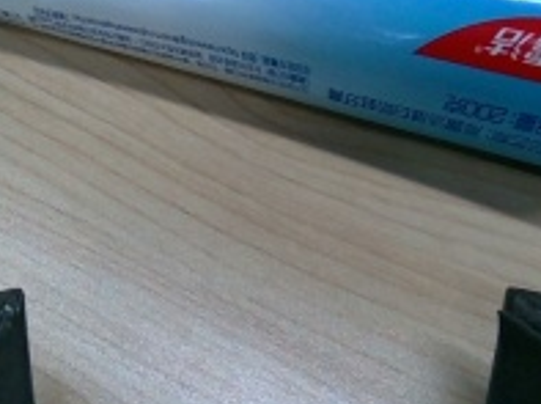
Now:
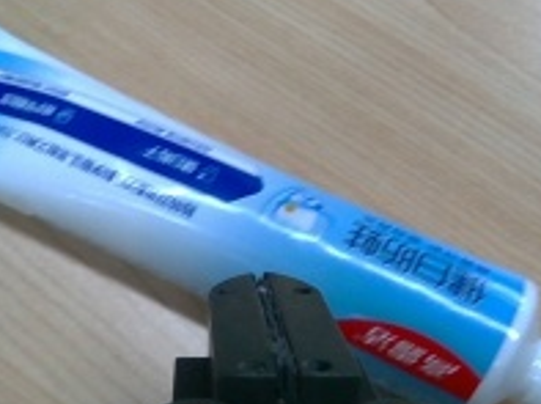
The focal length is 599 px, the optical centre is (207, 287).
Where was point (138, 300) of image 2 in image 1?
[171, 109]
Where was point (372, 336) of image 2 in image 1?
[499, 42]
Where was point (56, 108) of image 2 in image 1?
out of view
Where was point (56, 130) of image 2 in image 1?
out of view
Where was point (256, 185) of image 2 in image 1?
out of view
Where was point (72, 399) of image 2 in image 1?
[97, 216]
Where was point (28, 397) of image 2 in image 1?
[37, 217]
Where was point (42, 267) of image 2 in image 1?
[45, 85]
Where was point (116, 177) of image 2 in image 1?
out of view
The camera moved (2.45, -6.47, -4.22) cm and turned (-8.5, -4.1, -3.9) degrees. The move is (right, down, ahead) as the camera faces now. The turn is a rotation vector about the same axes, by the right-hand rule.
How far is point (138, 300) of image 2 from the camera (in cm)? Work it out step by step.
Match in image 1: (171, 109)
Lens distortion: small
Without the rotation = (171, 109) rotated by (8.5, 4.1, 3.9) degrees = (229, 7)
Parallax in y = 7 - 300 = -293 px
Pixels from centre = 7 - 287 = -280 px
Depth = (focal length × move down - pixels from centre × move ahead) / parallax = (599 × (-6.47) - (-280) × (-4.22)) / (-293) = (-3875.53 - 1181.6) / (-293) = -5057.13 / (-293) = 17.3 cm
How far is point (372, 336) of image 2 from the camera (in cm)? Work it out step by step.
Match in image 1: (499, 42)
Lens distortion: small
Without the rotation = (499, 42) rotated by (8.5, 4.1, 3.9) degrees = (601, -57)
Parallax in y = -57 - 336 = -393 px
Pixels from centre = -57 - 287 = -344 px
Depth = (focal length × move down - pixels from centre × move ahead) / parallax = (599 × (-6.47) - (-344) × (-4.22)) / (-393) = (-3875.53 - 1451.68) / (-393) = -5327.21 / (-393) = 13.6 cm
